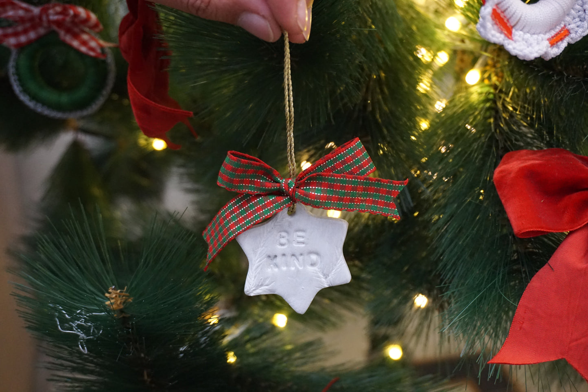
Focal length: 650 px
1. Say the depth of the green crochet ornament at pixel column 60, row 78.
48 cm
2. wondering how long the red and green plaid bow at pixel column 305, row 189 is
10 cm
3. Determine the physical width of the star-shaped ornament at pixel column 294, row 256.
5 cm
